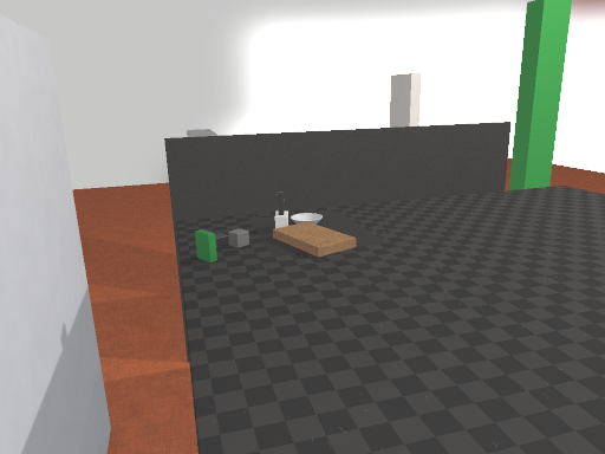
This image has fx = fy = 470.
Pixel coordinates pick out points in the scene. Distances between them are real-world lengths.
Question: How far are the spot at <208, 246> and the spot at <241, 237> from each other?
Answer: 4.5 inches

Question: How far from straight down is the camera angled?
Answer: 74 degrees

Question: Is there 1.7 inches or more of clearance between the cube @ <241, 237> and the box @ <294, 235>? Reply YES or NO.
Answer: YES

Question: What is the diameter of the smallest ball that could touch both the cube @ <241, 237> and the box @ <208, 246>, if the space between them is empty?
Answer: 3.2 inches

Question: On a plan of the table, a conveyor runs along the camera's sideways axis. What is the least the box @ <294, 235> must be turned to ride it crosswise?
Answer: 35 degrees

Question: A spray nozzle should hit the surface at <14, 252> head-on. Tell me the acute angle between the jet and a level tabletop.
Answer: 0 degrees

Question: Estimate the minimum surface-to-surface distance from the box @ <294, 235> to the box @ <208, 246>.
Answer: 6.9 inches

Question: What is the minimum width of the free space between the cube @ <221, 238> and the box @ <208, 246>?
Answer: 1.7 inches

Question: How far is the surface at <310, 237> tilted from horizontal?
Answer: 1 degree

